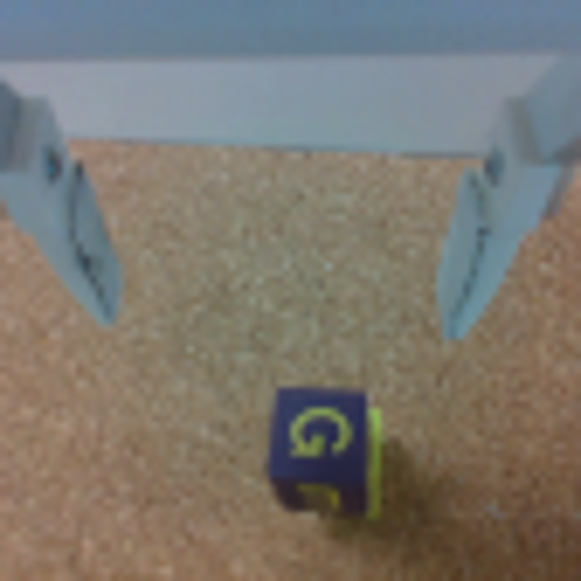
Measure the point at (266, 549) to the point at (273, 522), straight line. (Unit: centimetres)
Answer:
1.1
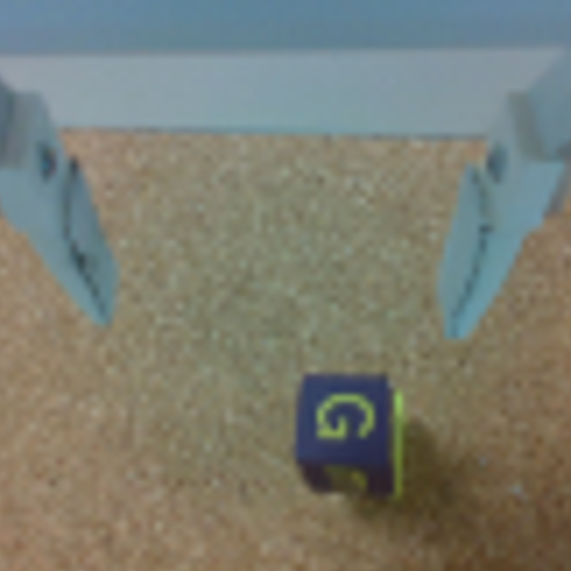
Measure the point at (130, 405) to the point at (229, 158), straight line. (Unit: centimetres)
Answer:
16.4
